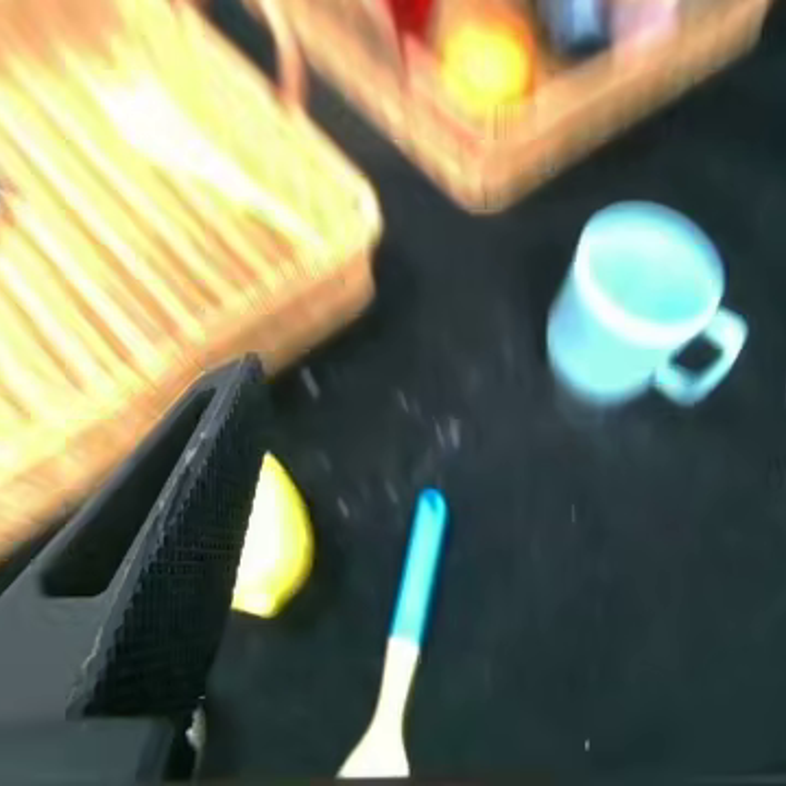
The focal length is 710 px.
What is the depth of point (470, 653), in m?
0.364
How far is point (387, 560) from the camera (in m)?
0.377
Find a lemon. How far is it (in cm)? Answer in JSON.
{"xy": [278, 549], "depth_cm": 32.2}
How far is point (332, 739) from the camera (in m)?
0.336
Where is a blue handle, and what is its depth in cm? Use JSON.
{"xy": [429, 522], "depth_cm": 37.4}
